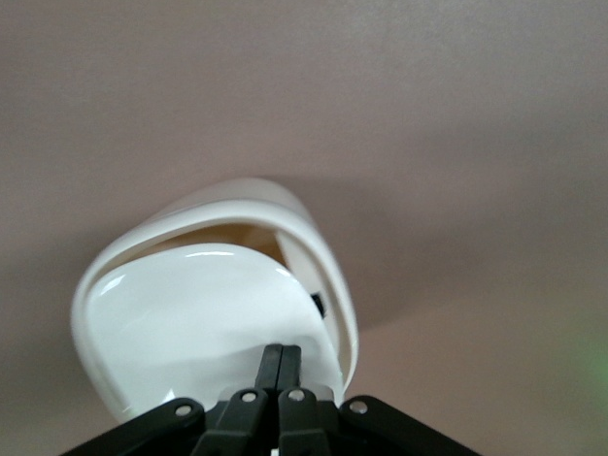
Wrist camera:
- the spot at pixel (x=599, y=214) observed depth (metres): 0.32
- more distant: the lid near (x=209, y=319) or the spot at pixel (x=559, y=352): spot at pixel (x=559, y=352)
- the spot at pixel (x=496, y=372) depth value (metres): 0.35
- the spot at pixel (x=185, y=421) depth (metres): 0.10
